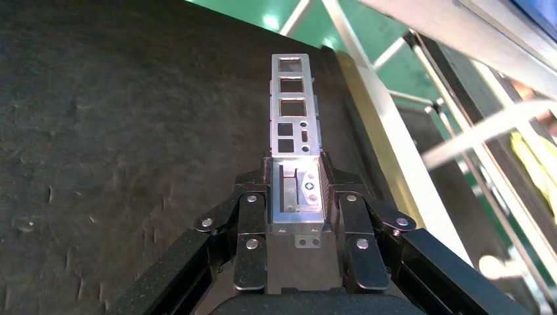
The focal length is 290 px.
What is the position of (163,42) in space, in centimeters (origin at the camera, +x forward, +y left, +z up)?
(26.0, 10.5, 10.9)

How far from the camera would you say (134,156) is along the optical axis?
203mm

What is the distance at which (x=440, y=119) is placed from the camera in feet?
5.719

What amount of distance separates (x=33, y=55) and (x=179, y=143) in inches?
4.39

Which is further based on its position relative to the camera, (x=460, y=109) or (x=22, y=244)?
(x=460, y=109)

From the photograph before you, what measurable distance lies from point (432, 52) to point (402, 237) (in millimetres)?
1081

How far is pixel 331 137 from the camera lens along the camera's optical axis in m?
0.328

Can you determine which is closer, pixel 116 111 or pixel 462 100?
pixel 116 111

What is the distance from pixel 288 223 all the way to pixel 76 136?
154mm

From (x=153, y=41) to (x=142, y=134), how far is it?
3.79 inches

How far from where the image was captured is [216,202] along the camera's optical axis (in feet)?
0.728

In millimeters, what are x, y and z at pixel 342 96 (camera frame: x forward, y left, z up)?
(375, -83, 85)

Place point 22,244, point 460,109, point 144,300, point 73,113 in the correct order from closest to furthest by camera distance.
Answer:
point 144,300 → point 22,244 → point 73,113 → point 460,109

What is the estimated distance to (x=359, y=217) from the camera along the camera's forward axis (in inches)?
4.25

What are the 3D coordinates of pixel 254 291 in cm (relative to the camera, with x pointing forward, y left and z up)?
(8.0, 0.7, -3.6)

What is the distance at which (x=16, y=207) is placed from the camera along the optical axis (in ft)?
0.513

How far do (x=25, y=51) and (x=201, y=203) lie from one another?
0.157 m

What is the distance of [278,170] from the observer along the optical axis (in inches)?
6.27

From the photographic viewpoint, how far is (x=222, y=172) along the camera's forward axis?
0.776 feet

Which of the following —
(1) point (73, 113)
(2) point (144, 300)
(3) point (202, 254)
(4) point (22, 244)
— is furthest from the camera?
(1) point (73, 113)

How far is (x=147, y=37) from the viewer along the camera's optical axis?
0.251 metres

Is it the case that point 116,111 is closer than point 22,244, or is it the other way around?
point 22,244

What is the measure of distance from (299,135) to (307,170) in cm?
2.4
